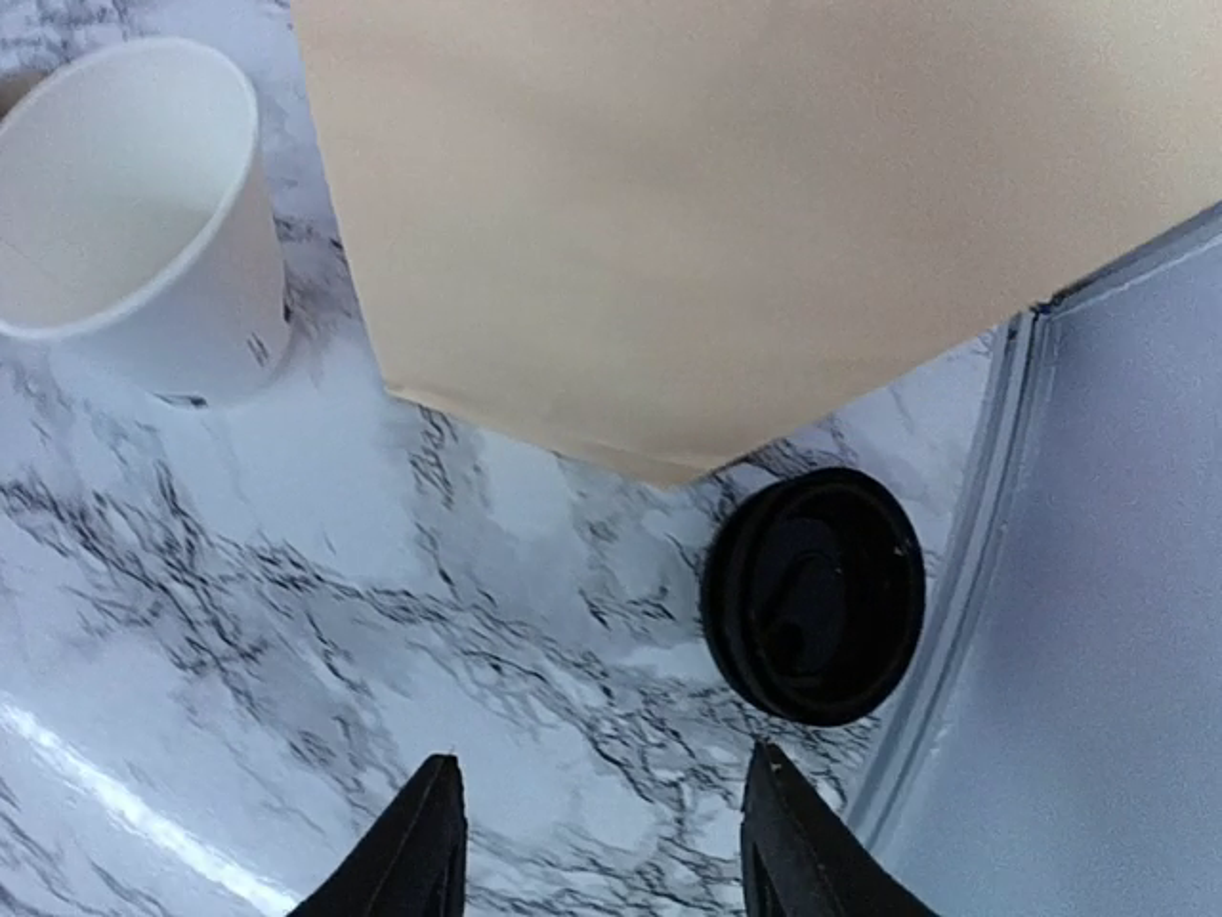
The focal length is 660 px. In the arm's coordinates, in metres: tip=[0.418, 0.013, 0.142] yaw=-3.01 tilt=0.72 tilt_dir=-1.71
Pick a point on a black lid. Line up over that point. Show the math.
Black lid: at (812, 591)
Where the gripper would land: (513, 690)
Error right in the picture ≈ 0.105 m
Error up in the picture ≈ 0.032 m
Picture right, in the arm's axes = (cos(yaw), sin(yaw)) = (cos(-3.01), sin(-3.01)) = (-0.991, -0.131)
Picture up, in the arm's axes = (-sin(yaw), cos(yaw)) = (0.131, -0.991)
Move = error right × picture right + error up × picture up = 0.105 × (-0.991, -0.131) + 0.032 × (0.131, -0.991) = (-0.100, -0.045) m
Goal = tip + move = (0.418, 0.013) + (-0.100, -0.045) = (0.318, -0.032) m
Length of the move = √((-0.100)² + (-0.045)²) = 0.110 m
Lined up before moving (within 0.02 m)? 0.110 ≥ 0.02, so no
